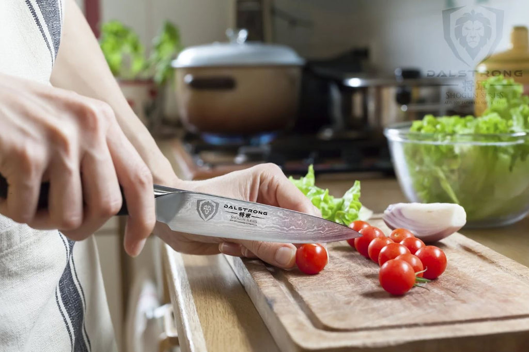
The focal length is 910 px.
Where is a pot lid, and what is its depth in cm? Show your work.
Position in the image: (237, 53)
Edge pixels: (172, 62), (296, 53)
Size in the image = sqrt((296 - 172)^2 + (62 - 53)^2) = 124 px
Actual size ≈ 21.7 cm
Distance from the camera = focal length * actual size / size in the image = 910 * 21.7 / 124 = 159.2 cm
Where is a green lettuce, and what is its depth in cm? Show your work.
Position in the image: (329, 202)
Edge pixels: (289, 177), (358, 214)
Size in the image = sqrt((358 - 289)^2 + (214 - 177)^2) = 78 px
Actual size ≈ 8.8 cm
Distance from the camera = focal length * actual size / size in the image = 910 * 8.8 / 78 = 102.7 cm
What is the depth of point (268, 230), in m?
0.90
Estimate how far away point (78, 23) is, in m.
1.01
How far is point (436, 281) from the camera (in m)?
0.87
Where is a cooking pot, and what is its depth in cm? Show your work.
Position in the image: (237, 86)
Edge pixels: (176, 88), (299, 84)
Size in the image = sqrt((299 - 176)^2 + (88 - 84)^2) = 123 px
Actual size ≈ 21.6 cm
Distance from the camera = focal length * actual size / size in the image = 910 * 21.6 / 123 = 159.8 cm
